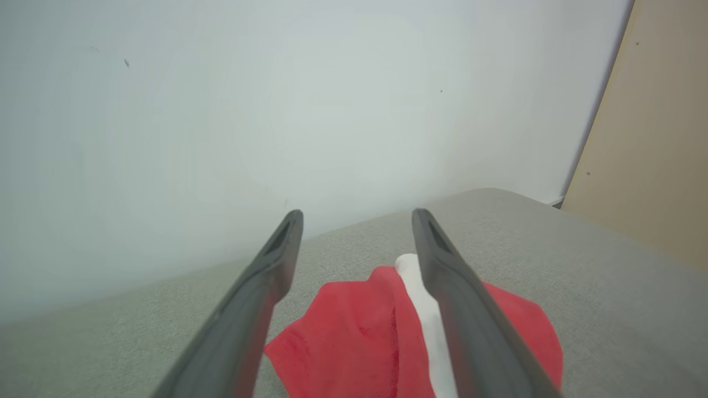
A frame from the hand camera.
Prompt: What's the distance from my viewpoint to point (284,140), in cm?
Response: 47.5

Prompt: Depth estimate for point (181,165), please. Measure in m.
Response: 0.407

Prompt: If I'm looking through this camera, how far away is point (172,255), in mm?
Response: 448

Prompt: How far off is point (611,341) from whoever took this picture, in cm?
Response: 26.3

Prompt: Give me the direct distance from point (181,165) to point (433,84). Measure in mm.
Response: 528

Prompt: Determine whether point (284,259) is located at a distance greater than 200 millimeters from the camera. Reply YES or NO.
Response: NO

